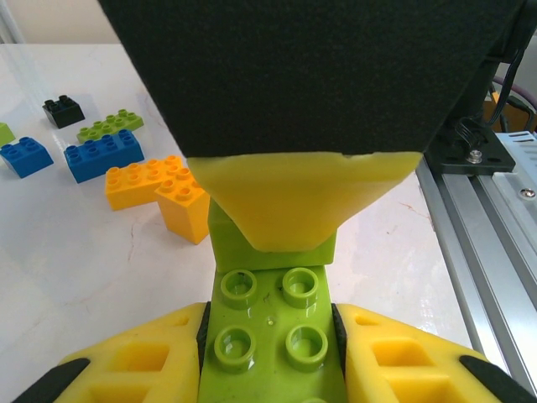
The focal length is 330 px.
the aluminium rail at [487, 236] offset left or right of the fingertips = right by 156mm
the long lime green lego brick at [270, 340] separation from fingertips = 17mm
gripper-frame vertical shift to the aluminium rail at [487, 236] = down by 54mm
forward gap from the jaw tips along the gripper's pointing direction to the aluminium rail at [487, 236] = 135mm
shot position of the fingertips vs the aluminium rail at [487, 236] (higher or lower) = lower
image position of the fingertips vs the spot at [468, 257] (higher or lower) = lower
